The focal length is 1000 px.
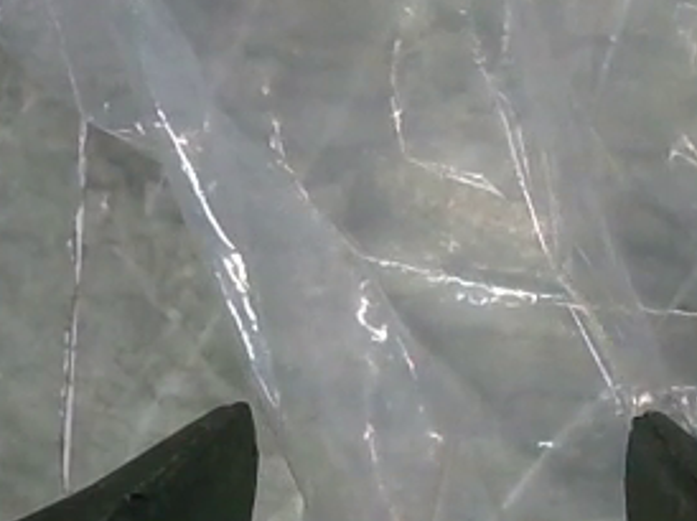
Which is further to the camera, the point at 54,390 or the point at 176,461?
the point at 54,390

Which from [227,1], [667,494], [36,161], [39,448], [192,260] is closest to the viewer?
[667,494]

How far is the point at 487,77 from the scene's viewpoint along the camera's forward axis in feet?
0.595

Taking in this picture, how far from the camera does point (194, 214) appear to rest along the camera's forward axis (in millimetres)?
231

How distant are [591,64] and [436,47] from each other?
31 millimetres

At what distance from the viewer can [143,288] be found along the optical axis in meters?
0.245

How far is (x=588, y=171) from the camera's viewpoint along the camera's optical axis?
0.568 feet

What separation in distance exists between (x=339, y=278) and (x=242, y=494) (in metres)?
0.074

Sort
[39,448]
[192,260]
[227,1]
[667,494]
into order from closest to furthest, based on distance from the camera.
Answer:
[667,494] → [227,1] → [192,260] → [39,448]

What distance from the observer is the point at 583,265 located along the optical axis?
0.177 metres

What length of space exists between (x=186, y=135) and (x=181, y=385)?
60mm

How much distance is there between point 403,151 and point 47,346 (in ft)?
0.411

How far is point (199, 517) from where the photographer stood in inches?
4.80

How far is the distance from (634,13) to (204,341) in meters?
0.124

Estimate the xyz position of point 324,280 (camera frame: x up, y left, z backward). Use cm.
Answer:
(-0.4, 0.5, -21.3)

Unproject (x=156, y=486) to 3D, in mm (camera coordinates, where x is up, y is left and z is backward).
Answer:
(-25, 21, -112)

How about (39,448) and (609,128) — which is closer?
(609,128)

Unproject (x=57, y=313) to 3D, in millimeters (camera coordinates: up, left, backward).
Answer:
(-14, 74, -266)

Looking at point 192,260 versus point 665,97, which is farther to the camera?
point 192,260

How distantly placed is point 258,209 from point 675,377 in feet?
0.313

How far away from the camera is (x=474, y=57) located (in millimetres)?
182

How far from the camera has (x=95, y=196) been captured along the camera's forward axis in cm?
24.8

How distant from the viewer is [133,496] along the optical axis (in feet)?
0.354
